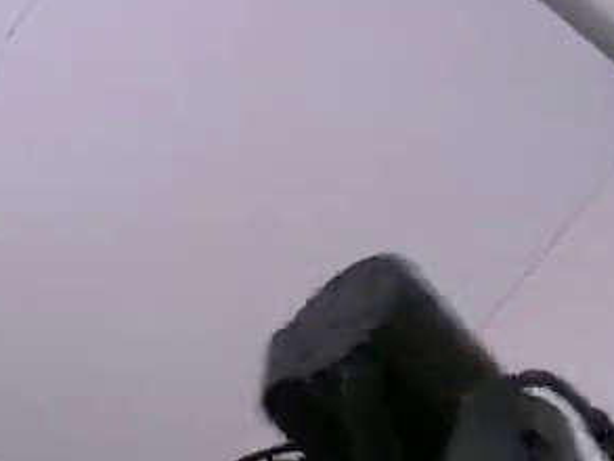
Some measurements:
Answer this for the image: pixel 294,156 closer to the camera than pixel 277,363? Write 1 for yes and 0 for no.
Answer: 0
Ranking pixel 149,455 and pixel 313,348 by distance from the camera, which comes out farther?
Answer: pixel 149,455
Quick one: depth of pixel 424,141?
Answer: around 91.9 cm
What's the range from the camera to pixel 587,311?
Answer: around 82.6 cm
Guess how far pixel 172,277 is from the lens.
Answer: around 89.7 cm
Work out how far pixel 587,311 is from pixel 172,277.
Answer: around 41.7 cm
